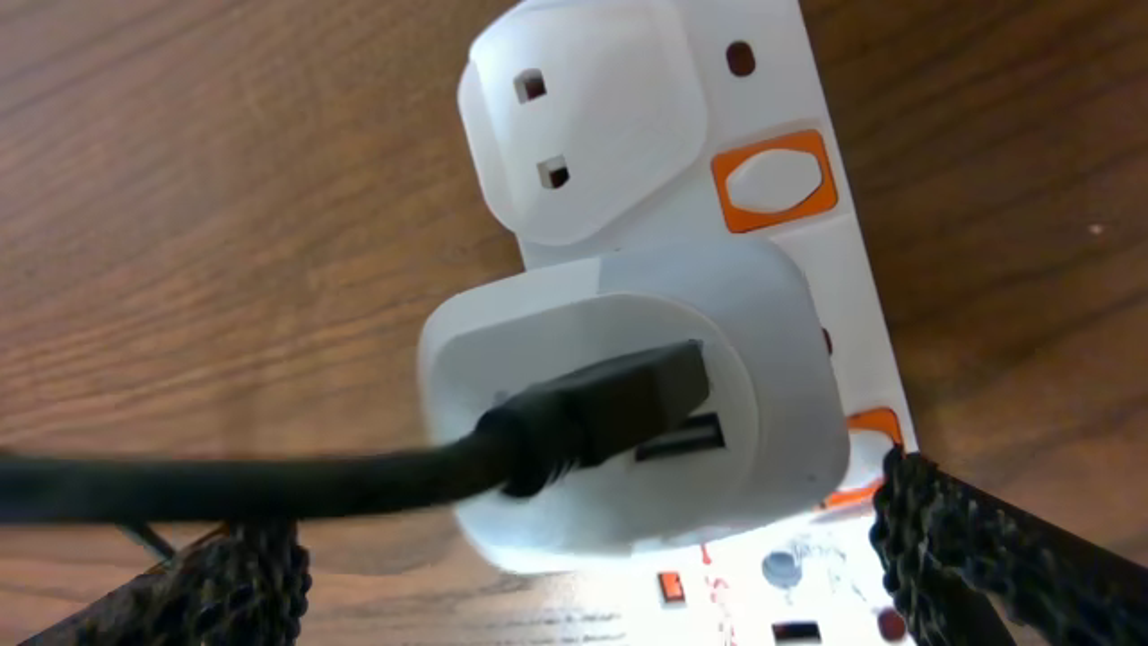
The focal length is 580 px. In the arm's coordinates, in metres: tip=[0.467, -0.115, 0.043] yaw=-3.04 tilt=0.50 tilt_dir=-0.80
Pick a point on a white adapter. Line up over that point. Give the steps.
White adapter: at (790, 404)
Where the gripper would land: (567, 534)
Offset right in the picture ≈ 0.034 m
Offset up in the picture ≈ 0.025 m
Picture right, in the arm's axes = (cos(yaw), sin(yaw)) = (cos(-3.04), sin(-3.04)) = (-0.995, -0.101)
Picture up, in the arm's axes = (-sin(yaw), cos(yaw)) = (0.101, -0.995)
Move = offset right × picture right + offset up × picture up = 0.034 × (-0.995, -0.101) + 0.025 × (0.101, -0.995) = (-0.031, -0.028) m
Target = tip + move = (0.467, -0.115) + (-0.031, -0.028) = (0.436, -0.143) m
Distance to move = √((-0.031)² + (-0.028)²) = 0.042 m
Lined up before the move (within 0.02 m)? 0.042 ≥ 0.02, so no
